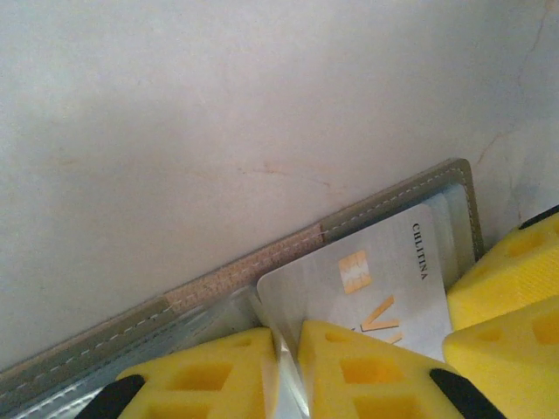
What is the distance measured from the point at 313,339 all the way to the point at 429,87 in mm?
70

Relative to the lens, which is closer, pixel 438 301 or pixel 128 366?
pixel 128 366

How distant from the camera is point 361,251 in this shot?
0.087 metres

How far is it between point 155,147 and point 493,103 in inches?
3.76

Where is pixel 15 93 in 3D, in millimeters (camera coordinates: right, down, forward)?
(-43, -19, 56)

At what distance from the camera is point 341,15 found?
76 millimetres

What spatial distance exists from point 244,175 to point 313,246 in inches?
0.94

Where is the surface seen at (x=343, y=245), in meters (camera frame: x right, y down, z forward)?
(0.016, 0.009, 0.085)

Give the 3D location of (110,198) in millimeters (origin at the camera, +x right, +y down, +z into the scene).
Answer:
(-32, -2, 64)

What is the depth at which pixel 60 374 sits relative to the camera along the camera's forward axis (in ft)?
0.215

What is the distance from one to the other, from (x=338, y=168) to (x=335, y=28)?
3.1cm

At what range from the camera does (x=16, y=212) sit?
0.193 feet

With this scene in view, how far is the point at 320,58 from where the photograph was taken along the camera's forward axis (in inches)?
2.98

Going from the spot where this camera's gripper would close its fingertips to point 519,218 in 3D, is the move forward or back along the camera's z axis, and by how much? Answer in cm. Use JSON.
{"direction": "forward", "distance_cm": 2.3}

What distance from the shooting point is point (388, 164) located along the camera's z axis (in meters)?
0.089

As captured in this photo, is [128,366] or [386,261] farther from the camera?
[386,261]

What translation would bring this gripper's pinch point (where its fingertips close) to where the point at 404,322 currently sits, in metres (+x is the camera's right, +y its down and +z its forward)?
(0.034, -0.003, 0.004)

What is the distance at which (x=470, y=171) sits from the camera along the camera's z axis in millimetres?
102

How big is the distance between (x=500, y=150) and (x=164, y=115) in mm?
99

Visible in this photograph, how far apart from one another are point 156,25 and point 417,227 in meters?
0.078

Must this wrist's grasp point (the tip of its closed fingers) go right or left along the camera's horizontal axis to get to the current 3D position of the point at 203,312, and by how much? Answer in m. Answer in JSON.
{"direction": "left", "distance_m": 0.018}

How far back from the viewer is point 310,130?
78 mm

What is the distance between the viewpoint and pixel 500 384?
0.237 ft

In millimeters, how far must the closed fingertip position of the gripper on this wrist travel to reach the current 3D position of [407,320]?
35
